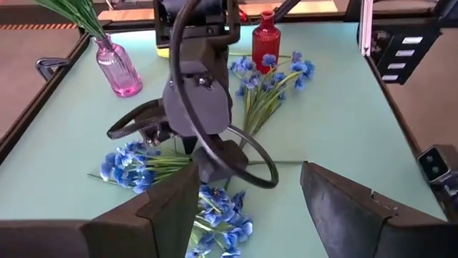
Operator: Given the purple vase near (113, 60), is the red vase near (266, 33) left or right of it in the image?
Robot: right
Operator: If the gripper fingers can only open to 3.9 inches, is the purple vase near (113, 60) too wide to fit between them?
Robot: no
